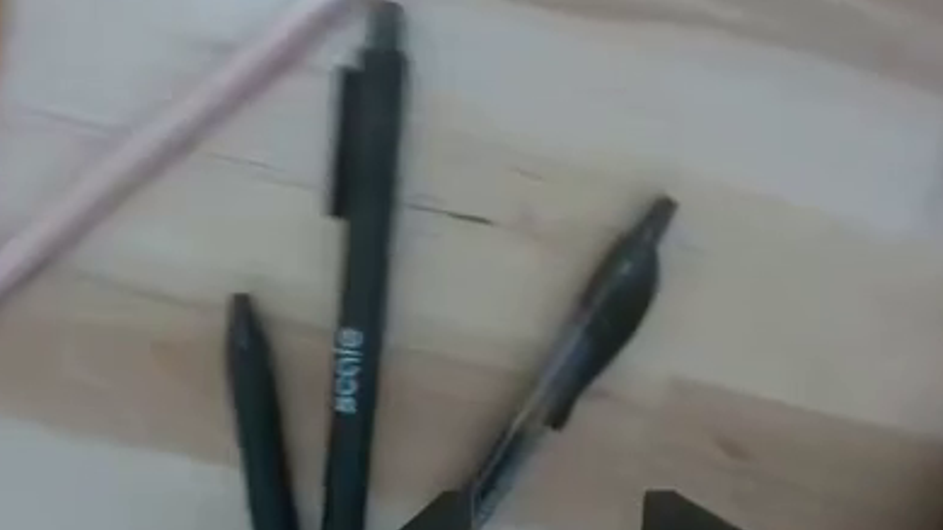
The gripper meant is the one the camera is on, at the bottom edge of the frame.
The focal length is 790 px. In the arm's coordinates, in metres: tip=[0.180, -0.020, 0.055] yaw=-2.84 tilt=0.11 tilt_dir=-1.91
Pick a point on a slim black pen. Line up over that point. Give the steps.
Slim black pen: at (612, 306)
Where the gripper would land: (511, 380)
Error right in the picture ~ 0.022 m
Error up in the picture ~ 0.017 m
Picture right, in the arm's axes = (cos(yaw), sin(yaw)) = (cos(-2.84), sin(-2.84)) = (-0.955, -0.297)
Picture up, in the arm's axes = (-sin(yaw), cos(yaw)) = (0.297, -0.955)
Move = error right * picture right + error up * picture up = 0.022 * (-0.955, -0.297) + 0.017 * (0.297, -0.955) = (-0.016, -0.023) m
Goal = tip + move = (0.180, -0.020) + (-0.016, -0.023) = (0.164, -0.043) m
Length of the move = sqrt((-0.016)**2 + (-0.023)**2) = 0.028 m
Lined up before the move (within 0.02 m)? 0.028 >= 0.02, so no
